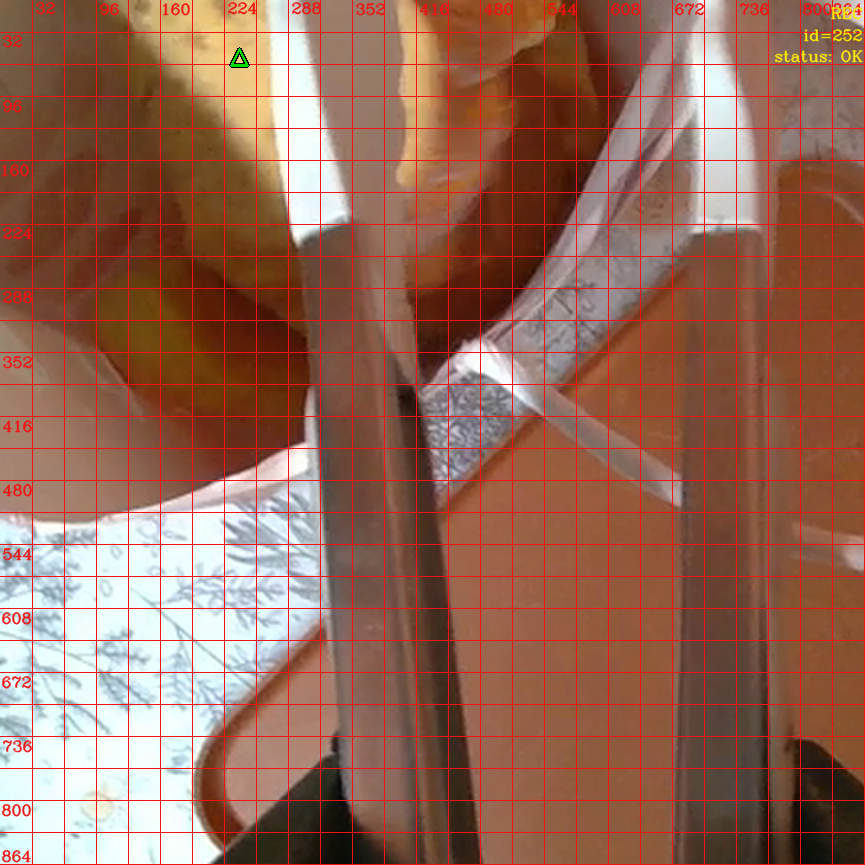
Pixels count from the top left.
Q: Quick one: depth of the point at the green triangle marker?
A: around 8.4 in
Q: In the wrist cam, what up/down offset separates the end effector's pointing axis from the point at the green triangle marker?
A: 2.3 in up
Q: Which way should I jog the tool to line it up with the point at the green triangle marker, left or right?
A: left
